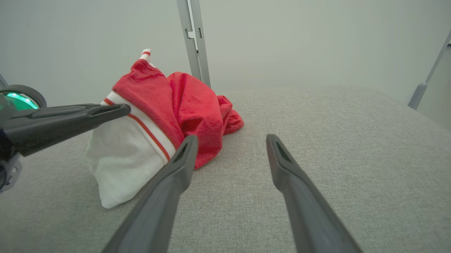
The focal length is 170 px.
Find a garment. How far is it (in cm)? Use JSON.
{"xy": [179, 110], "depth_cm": 21.5}
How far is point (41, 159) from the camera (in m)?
0.286
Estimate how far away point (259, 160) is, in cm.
24.2
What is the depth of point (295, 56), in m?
0.698
